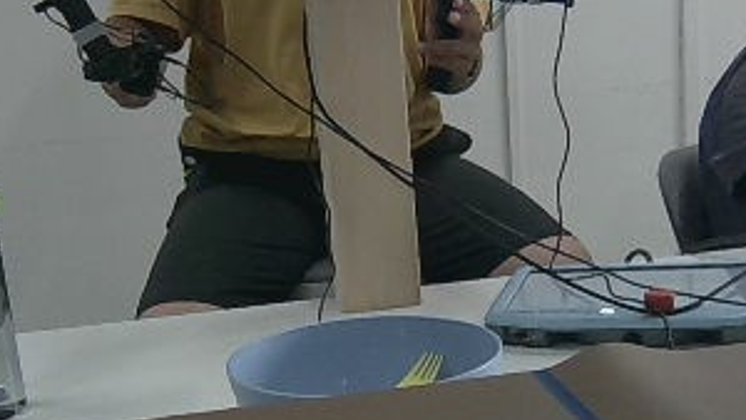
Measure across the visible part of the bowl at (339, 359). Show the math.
True size: about 19.7 cm
Opposite edges: (227, 372), (496, 337)
Size in pixels = sqrt((496 - 227)^2 + (372 - 337)^2) = 271 px
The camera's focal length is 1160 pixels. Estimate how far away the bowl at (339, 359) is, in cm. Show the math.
Depth = focal length * true size / size in pixels = 1160 * 19.7 / 271 = 84.3 cm
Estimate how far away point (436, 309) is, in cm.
129.1
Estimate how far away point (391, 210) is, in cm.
128.7
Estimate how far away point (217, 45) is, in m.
1.68
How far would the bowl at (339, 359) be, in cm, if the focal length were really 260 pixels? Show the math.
Depth = focal length * true size / size in pixels = 260 * 19.7 / 271 = 18.9 cm
